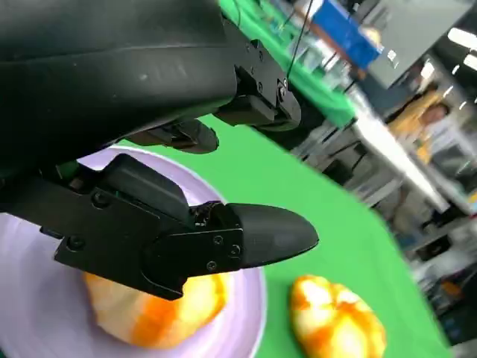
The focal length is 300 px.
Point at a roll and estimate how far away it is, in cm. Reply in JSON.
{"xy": [153, 317], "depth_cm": 15.9}
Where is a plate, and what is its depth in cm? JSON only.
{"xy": [242, 317], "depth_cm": 23.4}
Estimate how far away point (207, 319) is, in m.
0.185
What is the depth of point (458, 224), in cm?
228.4
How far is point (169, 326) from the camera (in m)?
0.163
